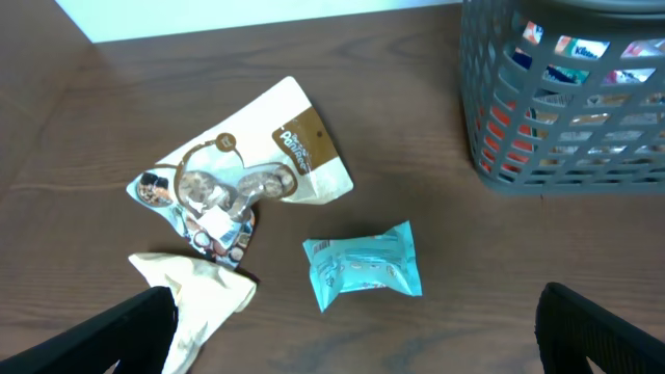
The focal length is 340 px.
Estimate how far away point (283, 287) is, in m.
0.389
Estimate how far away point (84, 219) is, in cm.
47.8
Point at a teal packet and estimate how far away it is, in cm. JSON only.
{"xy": [363, 264], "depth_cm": 34.7}
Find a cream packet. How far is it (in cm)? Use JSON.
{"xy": [203, 301], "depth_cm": 35.7}
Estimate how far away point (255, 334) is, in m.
0.368
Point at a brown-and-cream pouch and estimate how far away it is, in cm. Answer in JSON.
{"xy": [282, 156], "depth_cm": 41.9}
